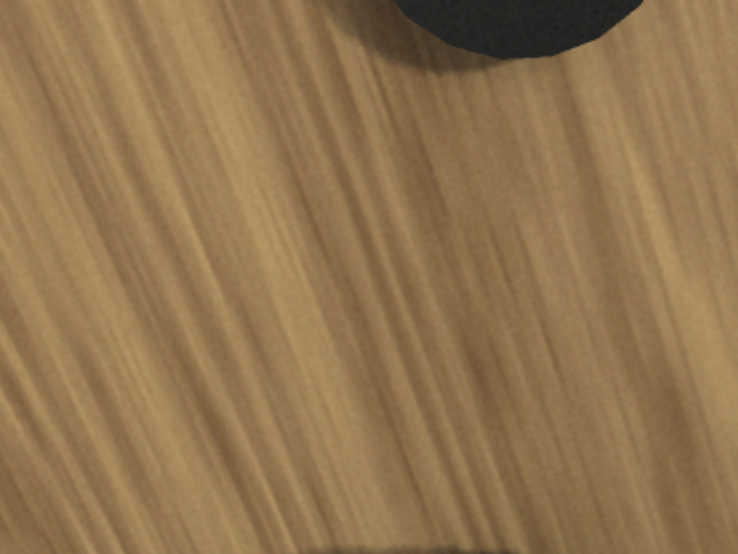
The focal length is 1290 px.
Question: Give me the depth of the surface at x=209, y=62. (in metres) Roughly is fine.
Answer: Looks like 0.09 m.

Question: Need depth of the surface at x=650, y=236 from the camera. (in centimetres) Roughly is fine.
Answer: 9 cm.

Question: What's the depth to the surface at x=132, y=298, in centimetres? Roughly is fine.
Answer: Roughly 10 cm.

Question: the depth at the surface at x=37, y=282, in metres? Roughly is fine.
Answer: Looks like 0.10 m.

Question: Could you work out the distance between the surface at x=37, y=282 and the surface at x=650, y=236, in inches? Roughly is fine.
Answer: Estimated: 2 in.

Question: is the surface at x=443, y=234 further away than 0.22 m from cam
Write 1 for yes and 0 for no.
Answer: 0

